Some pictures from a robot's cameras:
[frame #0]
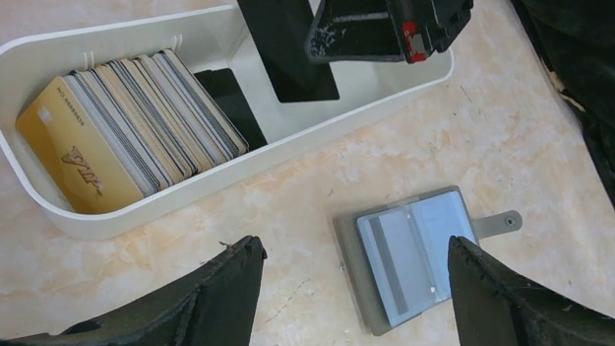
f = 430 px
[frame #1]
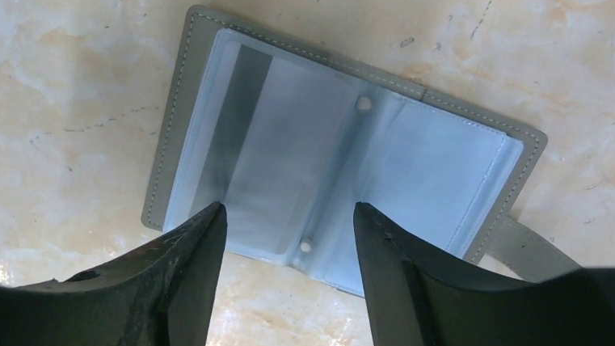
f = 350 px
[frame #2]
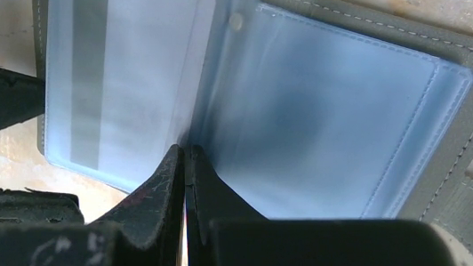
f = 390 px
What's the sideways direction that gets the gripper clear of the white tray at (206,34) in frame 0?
right

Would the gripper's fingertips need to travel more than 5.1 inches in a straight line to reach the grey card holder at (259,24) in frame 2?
no

